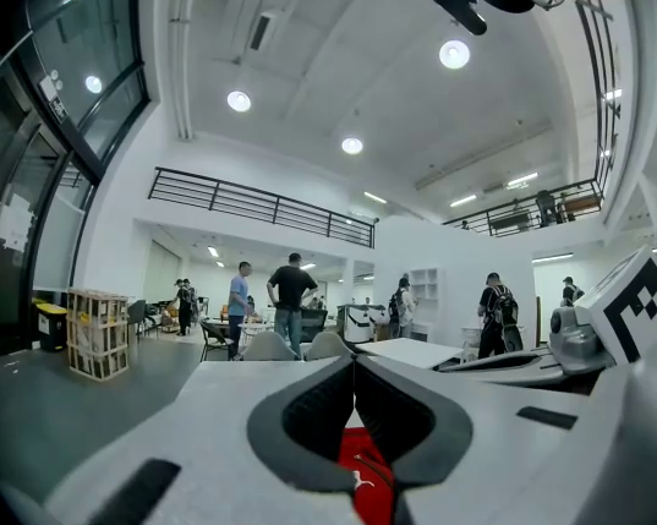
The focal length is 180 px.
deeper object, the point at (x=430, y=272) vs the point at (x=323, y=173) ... point at (x=323, y=173)
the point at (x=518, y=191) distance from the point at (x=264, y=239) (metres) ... 6.59
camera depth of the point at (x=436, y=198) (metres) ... 5.49
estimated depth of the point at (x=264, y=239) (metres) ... 4.02
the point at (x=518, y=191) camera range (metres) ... 3.27
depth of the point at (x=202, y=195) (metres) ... 3.57
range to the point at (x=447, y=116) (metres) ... 3.03
